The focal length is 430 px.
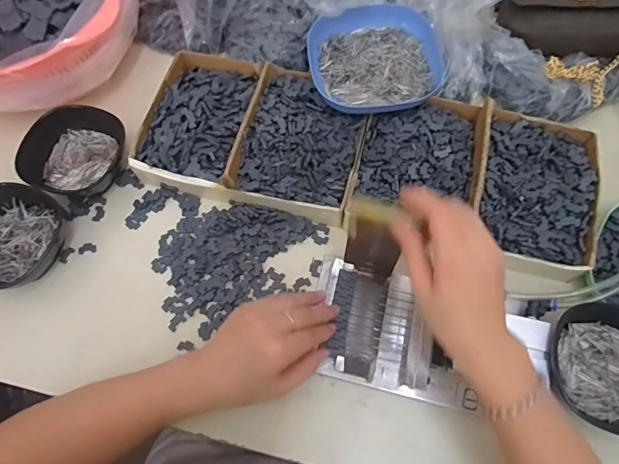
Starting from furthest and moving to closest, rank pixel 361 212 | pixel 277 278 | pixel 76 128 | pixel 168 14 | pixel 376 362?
pixel 168 14, pixel 76 128, pixel 277 278, pixel 376 362, pixel 361 212

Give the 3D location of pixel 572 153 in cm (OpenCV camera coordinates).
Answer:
(28.0, -8.4, 46.1)

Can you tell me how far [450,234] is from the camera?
29.0 cm

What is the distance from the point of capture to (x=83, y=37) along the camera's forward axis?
1.462ft

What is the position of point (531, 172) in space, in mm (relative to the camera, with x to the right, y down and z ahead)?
(234, -63, 456)

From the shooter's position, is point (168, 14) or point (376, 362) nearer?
point (376, 362)

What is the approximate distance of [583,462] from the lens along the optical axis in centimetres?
30.8

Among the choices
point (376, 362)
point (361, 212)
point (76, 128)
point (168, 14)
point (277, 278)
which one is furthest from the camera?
point (168, 14)

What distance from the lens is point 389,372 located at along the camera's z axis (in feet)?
1.322

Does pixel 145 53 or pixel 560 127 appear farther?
pixel 145 53

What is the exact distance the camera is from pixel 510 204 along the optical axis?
1.462ft

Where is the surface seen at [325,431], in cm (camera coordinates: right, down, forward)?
(1.5, 18.3, 39.5)

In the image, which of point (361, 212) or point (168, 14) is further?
point (168, 14)

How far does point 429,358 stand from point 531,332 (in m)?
0.098

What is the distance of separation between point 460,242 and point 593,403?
223 millimetres

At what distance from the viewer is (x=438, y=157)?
46.3 centimetres

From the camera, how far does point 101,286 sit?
1.506 feet

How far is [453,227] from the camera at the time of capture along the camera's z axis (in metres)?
0.292

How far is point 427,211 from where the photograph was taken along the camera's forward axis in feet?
0.978

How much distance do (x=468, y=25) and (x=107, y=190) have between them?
0.462 meters

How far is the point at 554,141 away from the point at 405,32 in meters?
0.206

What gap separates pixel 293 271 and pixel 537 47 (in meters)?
0.399
